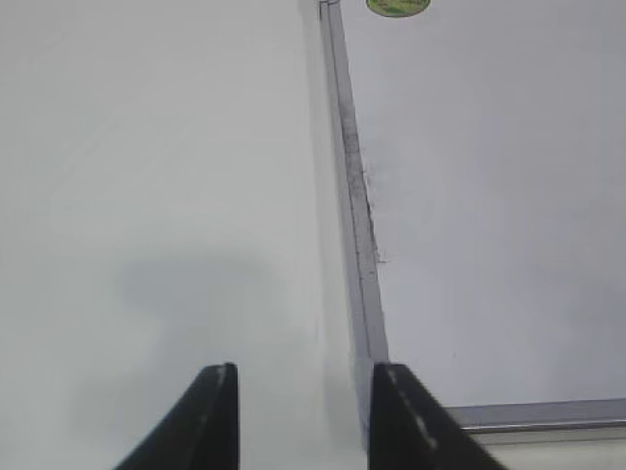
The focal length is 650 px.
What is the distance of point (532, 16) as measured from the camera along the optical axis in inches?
21.96

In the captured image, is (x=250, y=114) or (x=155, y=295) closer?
(x=155, y=295)

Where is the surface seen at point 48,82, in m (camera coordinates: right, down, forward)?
(-0.225, -0.129, 0.549)

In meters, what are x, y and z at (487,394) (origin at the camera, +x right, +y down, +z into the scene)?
(0.091, 0.083, 0.343)

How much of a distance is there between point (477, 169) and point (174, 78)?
26.2 cm

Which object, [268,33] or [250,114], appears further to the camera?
[268,33]

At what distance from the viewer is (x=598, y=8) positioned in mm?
560

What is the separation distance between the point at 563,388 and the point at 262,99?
1.014 feet

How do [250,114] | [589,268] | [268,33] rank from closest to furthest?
1. [589,268]
2. [250,114]
3. [268,33]

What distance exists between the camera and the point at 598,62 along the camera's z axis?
51.3cm

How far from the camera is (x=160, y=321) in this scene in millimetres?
388

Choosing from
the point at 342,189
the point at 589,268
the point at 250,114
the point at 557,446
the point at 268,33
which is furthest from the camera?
the point at 268,33

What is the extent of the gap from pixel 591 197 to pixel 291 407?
0.23m

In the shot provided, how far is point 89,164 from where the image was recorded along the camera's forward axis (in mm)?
481

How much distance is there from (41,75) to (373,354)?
38.7 centimetres

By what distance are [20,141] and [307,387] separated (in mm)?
309

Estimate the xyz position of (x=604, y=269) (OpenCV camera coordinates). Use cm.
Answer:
(17.0, 2.1, 38.8)

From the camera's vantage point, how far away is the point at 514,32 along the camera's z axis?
54.4 cm

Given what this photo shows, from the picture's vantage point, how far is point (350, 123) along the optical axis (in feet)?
1.59

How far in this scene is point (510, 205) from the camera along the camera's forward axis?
42.3 cm

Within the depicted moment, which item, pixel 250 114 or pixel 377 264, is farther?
pixel 250 114

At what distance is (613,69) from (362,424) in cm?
34.5

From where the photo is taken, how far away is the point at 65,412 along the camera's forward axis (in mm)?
352
